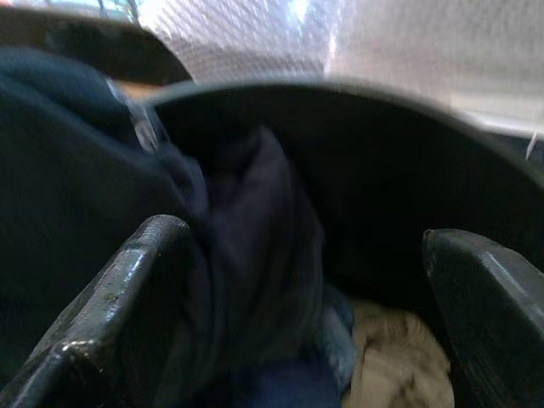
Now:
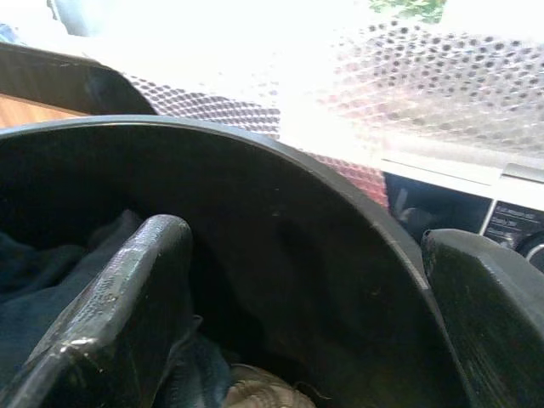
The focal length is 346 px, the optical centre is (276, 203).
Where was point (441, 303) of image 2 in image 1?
on the gripper
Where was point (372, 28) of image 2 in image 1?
out of view
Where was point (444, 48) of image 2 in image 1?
out of view
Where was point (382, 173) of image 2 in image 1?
hidden
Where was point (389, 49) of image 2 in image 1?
out of view
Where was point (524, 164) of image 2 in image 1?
out of view
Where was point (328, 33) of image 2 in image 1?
out of view
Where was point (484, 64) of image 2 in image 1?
out of view
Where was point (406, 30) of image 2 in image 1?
out of view
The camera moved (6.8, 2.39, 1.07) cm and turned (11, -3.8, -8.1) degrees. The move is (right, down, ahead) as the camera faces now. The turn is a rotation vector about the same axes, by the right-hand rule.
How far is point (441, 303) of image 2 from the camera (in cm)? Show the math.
Match in image 1: it moves with the camera, so can't triangulate
Depth ≈ 9.0 cm
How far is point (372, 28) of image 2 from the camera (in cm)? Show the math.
Match in image 1: out of view, so can't triangulate
Depth ≈ 20.9 cm
